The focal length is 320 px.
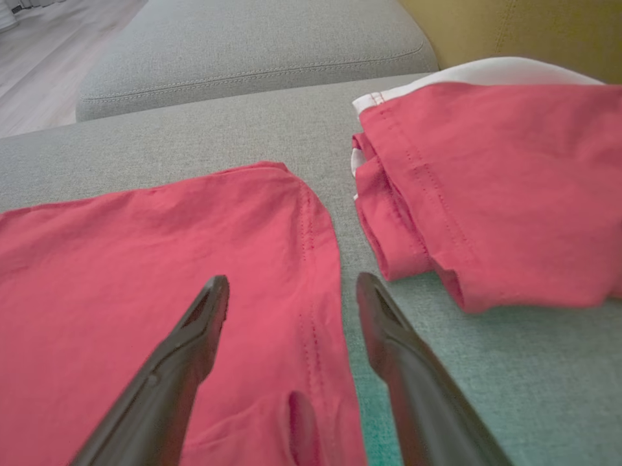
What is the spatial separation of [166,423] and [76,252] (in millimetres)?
147

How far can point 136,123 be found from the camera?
285 millimetres

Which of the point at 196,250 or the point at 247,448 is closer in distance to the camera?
the point at 247,448

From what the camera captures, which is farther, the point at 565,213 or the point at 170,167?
the point at 170,167

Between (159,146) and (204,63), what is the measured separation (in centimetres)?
26.7

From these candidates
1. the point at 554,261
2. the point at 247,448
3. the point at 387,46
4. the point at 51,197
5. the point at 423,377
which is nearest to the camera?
the point at 423,377

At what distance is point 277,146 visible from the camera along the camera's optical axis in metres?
0.23

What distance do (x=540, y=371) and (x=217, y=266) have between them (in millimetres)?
143

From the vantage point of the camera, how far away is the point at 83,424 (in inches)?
4.30

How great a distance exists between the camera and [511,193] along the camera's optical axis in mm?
142

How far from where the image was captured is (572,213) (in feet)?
0.42

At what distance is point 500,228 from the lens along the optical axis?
136 mm

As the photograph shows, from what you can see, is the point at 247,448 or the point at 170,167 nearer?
the point at 247,448

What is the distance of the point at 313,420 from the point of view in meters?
0.10

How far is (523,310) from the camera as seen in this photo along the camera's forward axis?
13.9 cm

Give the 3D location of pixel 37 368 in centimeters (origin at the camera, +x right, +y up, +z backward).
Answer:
(-11.8, -5.8, -12.3)

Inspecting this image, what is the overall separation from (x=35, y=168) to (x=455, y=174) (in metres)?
0.29

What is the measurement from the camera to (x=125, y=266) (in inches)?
6.14

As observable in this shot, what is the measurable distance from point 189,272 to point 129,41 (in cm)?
54.8

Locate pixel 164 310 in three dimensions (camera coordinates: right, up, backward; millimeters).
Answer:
(-67, -35, -140)

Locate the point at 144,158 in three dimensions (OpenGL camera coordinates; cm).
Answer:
(-12.1, 5.4, -22.8)

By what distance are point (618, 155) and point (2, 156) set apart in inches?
16.91

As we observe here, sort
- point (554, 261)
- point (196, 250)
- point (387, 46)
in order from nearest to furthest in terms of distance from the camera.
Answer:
point (554, 261) → point (196, 250) → point (387, 46)
